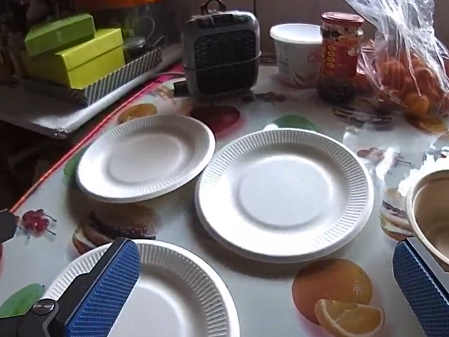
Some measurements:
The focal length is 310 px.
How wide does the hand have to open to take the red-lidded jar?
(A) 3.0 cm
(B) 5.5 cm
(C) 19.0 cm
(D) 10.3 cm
B
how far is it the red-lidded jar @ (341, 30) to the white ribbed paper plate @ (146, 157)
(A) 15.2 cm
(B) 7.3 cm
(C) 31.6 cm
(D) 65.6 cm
C
